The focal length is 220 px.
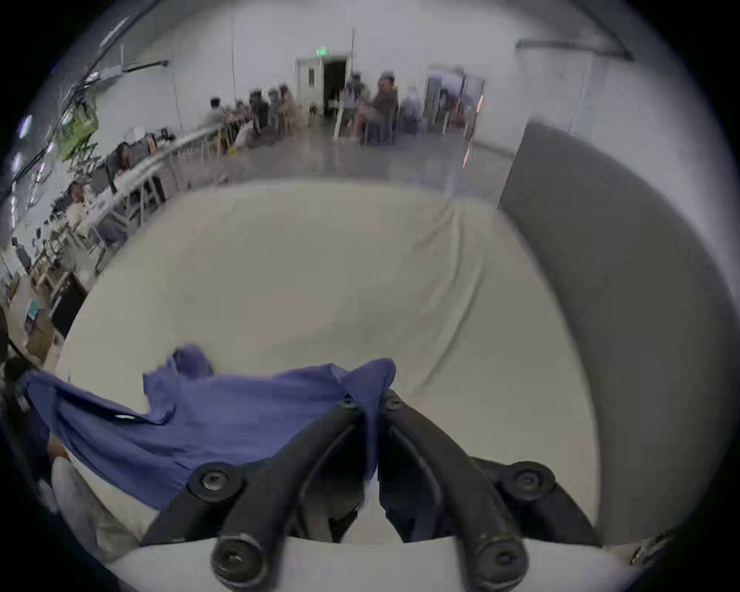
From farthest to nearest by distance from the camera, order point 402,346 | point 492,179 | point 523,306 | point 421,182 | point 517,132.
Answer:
point 517,132, point 492,179, point 421,182, point 523,306, point 402,346

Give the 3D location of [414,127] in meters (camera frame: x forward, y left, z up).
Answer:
(4.213, -1.078, 4.068)

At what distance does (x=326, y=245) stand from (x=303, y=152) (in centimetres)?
333.5

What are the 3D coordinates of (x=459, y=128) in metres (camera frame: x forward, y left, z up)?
(4.849, -2.647, 4.924)

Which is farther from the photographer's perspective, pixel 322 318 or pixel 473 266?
pixel 473 266

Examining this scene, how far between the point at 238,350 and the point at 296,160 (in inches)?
125.62

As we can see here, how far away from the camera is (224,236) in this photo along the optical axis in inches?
26.27

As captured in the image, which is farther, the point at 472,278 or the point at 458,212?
the point at 458,212

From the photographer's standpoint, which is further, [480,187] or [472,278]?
[480,187]

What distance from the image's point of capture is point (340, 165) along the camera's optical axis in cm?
253.7

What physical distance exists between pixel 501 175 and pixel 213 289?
4.59 metres

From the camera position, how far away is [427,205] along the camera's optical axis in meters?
0.87

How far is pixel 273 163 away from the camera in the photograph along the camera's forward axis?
2.61m

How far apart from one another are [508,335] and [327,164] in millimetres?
2930

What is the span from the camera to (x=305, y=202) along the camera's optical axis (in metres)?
0.82

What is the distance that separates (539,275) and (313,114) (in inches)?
261.22

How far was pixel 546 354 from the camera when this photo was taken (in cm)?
45.3

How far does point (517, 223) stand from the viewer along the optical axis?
0.80 m

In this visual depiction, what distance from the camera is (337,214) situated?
76.9 cm

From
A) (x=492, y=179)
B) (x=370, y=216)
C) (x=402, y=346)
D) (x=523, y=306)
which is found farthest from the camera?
(x=492, y=179)

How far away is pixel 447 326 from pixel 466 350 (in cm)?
7.4

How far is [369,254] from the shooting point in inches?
25.02

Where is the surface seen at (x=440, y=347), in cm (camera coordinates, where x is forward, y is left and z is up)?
(46.2, -15.6, -11.4)
